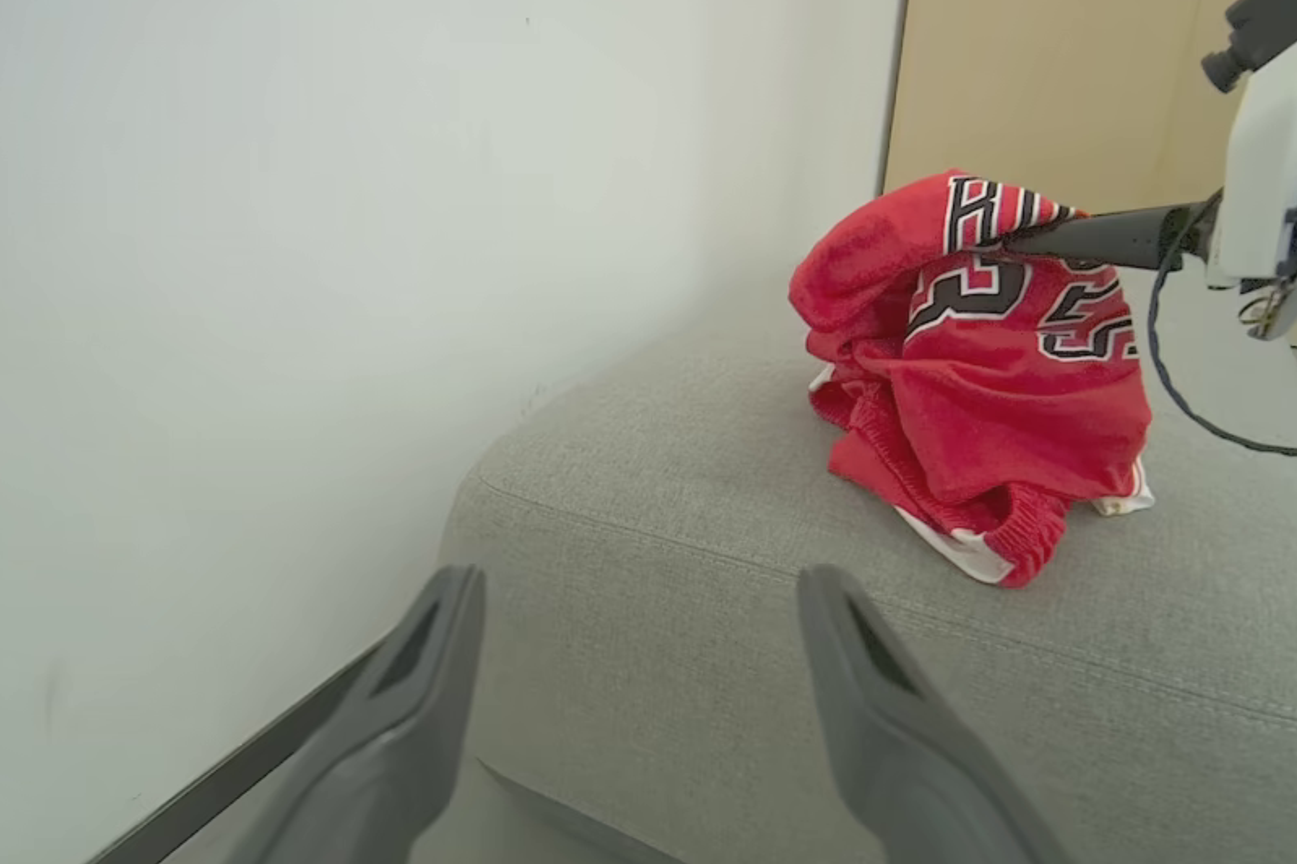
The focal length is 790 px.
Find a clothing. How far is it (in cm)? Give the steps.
Pixel: (982, 403)
Endpoints: (920, 181), (1033, 579)
Apparent size = sqrt((1033 - 920)^2 + (579 - 181)^2) = 414 px
Physical size: about 20.4 cm
Distance from the camera = focal length * physical size / apparent size = 790 * 20.4 / 414 = 38.9 cm
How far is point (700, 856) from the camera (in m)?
0.516
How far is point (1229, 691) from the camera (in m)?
0.346
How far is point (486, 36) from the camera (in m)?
0.772
